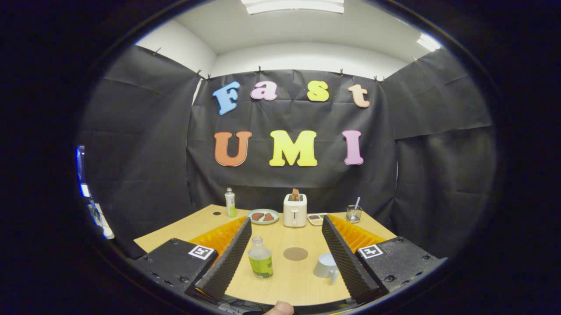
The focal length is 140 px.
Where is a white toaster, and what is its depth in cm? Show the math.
Location: (295, 211)
Edges: (283, 210), (307, 210)
Apparent span = 307 - 283 = 24 px
Actual span: about 12.5 cm
Depth = focal length * actual span / apparent span = 140 * 12.5 / 24 = 72.9 cm
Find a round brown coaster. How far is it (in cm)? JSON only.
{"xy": [295, 254], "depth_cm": 42.5}
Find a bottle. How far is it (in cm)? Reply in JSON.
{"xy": [260, 257], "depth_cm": 25.7}
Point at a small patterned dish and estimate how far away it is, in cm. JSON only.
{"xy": [316, 218], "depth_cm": 76.7}
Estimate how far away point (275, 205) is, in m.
0.99
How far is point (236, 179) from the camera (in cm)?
102.0
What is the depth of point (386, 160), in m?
0.94
